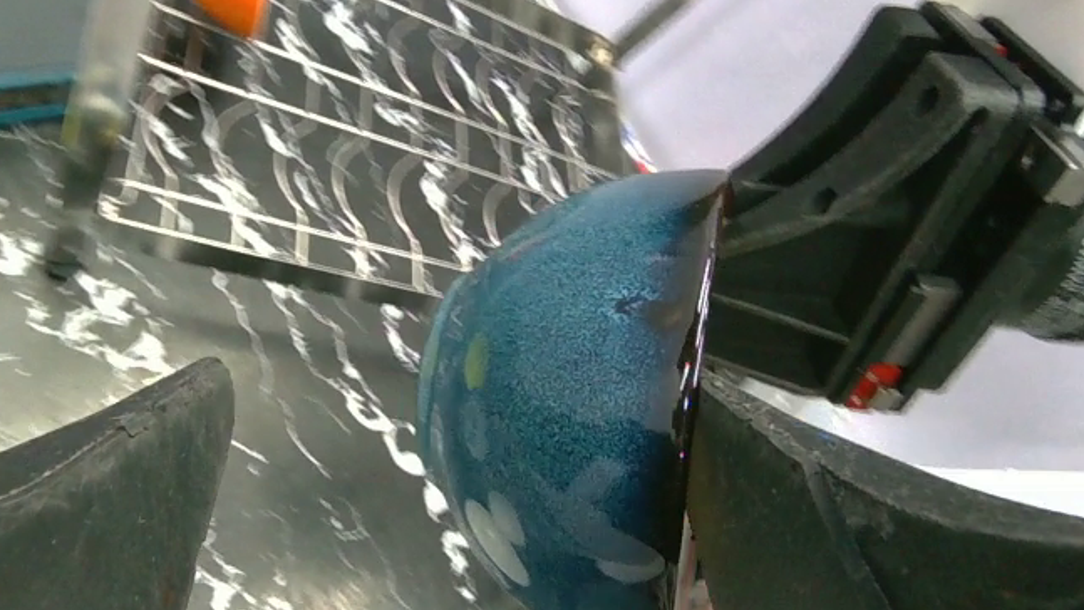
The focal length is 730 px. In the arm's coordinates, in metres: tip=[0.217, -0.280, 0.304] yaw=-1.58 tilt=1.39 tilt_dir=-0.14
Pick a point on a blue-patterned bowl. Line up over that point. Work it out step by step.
Blue-patterned bowl: pixel (562, 356)
Where the gripper would land: (133, 538)
Gap right in the image ~ 0.013 m
Gap up in the image ~ 0.000 m
Image right, in the arm's axes = (cos(yaw), sin(yaw)) = (cos(-1.58), sin(-1.58)) = (-0.009, -1.000)
Image up, in the arm's axes = (-sin(yaw), cos(yaw)) = (1.000, -0.009)
Move = gap right * image right + gap up * image up = 0.013 * (-0.009, -1.000) + 0.000 * (1.000, -0.009) = (0.000, -0.013) m
New position = tip + move = (0.217, -0.280) + (0.000, -0.013) = (0.217, -0.293) m
Length of the move = sqrt(0.000**2 + (-0.013)**2) = 0.013 m
Lined up to begin with (within 0.02 m)? 0.013 < 0.02, so yes
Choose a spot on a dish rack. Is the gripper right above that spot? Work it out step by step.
Dish rack: pixel (325, 156)
Where the gripper would land: (133, 538)
Gap right in the image ~ 0.078 m
Gap up in the image ~ 0.263 m
Image right, in the arm's axes = (cos(yaw), sin(yaw)) = (cos(-1.58), sin(-1.58)) = (-0.009, -1.000)
Image up, in the arm's axes = (-sin(yaw), cos(yaw)) = (1.000, -0.009)
Move = gap right * image right + gap up * image up = 0.078 * (-0.009, -1.000) + 0.263 * (1.000, -0.009) = (0.262, -0.080) m
New position = tip + move = (0.217, -0.280) + (0.262, -0.080) = (0.479, -0.360) m
Length of the move = sqrt(0.262**2 + (-0.080)**2) = 0.274 m
Lined up (within 0.02 m)? 0.274 >= 0.02, so no
